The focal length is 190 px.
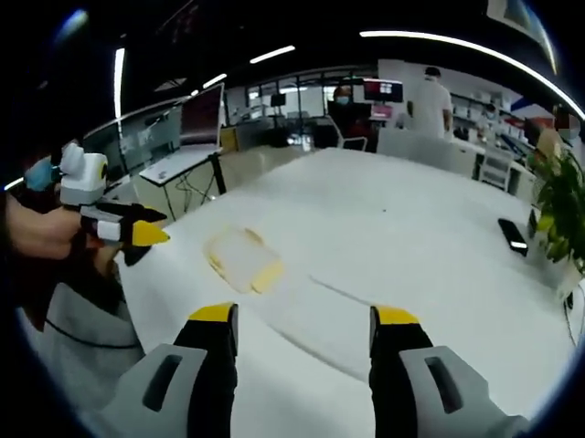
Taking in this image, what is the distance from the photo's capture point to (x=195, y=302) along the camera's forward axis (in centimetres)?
27.5

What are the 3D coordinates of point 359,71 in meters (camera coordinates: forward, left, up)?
(3.784, -1.548, 3.955)

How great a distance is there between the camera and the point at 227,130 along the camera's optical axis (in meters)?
4.257

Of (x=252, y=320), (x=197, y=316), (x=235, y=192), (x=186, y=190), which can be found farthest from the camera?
(x=186, y=190)

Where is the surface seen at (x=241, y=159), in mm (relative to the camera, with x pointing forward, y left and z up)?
(4034, 1311, 1404)

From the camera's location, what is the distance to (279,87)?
4486mm

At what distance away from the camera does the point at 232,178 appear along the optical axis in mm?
3030

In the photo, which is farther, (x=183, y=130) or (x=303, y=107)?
(x=303, y=107)

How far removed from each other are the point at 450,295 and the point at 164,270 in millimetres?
561

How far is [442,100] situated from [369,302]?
2.550 m

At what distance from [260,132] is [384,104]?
3.231m

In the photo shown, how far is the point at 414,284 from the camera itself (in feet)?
0.905

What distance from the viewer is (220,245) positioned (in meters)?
0.403

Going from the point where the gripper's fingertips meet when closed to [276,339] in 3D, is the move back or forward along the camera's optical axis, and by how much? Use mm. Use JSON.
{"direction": "forward", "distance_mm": 98}

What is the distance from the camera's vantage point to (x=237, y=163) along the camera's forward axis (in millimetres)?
3758

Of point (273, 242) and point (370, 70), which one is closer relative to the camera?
point (273, 242)

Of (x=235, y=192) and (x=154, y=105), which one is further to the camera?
(x=154, y=105)

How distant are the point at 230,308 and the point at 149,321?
29.1 centimetres

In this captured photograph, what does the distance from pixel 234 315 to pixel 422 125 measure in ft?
8.506

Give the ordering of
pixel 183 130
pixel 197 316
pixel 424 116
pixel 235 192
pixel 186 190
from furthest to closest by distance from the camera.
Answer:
pixel 424 116
pixel 186 190
pixel 183 130
pixel 235 192
pixel 197 316

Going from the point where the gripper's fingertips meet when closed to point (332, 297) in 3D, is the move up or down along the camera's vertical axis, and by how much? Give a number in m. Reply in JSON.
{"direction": "down", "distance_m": 0.060}

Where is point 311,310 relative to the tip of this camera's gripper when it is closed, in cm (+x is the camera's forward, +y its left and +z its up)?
(13.4, -0.4, -7.4)

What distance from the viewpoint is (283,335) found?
23.1 cm

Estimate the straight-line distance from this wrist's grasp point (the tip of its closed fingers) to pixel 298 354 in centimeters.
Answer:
13.9

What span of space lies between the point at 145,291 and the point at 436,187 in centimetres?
91.7

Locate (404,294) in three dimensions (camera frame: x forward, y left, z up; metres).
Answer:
(0.263, -0.166, -0.116)

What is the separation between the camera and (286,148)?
14.814ft
